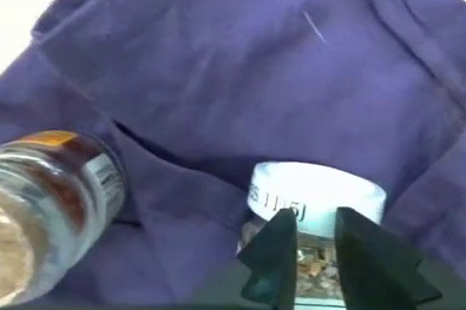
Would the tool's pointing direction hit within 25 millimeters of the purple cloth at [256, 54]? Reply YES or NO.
NO
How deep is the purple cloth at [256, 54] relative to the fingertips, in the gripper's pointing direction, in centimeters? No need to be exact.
Approx. 3 centimeters
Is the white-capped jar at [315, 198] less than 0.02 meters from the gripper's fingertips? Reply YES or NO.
YES
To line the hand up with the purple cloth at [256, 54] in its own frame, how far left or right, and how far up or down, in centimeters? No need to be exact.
2 centimeters left and 4 centimeters up
